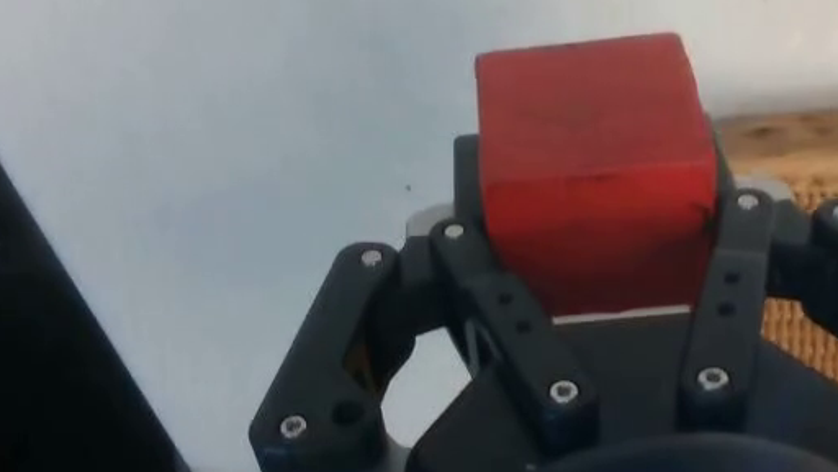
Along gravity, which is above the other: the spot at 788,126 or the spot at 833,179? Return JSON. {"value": "spot at 833,179"}
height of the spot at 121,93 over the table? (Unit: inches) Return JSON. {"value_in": 0.0}
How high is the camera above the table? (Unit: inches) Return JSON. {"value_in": 13.1}
